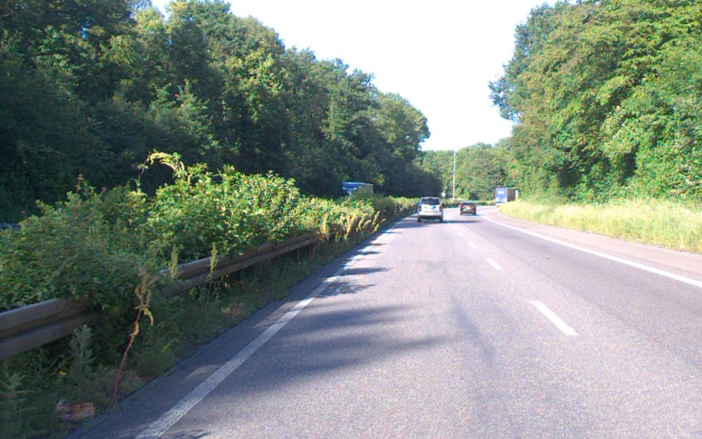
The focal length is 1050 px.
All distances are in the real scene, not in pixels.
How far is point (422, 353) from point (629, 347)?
2.21 meters

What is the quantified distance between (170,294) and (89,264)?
10.3ft

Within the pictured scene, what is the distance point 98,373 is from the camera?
787 cm

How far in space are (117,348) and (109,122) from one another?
2461 inches

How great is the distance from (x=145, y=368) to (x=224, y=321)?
12.2 feet

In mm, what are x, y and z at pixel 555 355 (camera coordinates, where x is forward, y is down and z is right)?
(10488, 1306, 2051)

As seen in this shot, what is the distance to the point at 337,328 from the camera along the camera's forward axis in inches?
503

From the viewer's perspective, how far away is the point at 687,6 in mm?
62479

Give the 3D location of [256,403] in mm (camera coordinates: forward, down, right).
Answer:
(8185, 1335, -712)

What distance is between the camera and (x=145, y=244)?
38.2 ft

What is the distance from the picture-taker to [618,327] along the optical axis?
1276 cm

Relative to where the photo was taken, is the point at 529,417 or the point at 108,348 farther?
the point at 108,348

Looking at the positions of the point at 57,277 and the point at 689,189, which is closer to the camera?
the point at 57,277

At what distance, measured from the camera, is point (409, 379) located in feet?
30.0

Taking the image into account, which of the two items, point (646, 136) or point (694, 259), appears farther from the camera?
point (646, 136)

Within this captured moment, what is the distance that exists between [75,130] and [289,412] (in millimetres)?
57856

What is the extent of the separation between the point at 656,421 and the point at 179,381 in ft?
13.1

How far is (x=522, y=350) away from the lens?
35.6 feet

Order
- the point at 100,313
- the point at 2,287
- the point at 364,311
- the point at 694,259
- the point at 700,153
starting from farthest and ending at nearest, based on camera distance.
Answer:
the point at 700,153, the point at 694,259, the point at 364,311, the point at 100,313, the point at 2,287

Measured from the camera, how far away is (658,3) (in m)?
65.6

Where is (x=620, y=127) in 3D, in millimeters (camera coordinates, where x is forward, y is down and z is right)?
(61508, -5240, 15986)

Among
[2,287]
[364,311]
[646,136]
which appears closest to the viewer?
[2,287]

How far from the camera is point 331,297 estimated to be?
16.8m
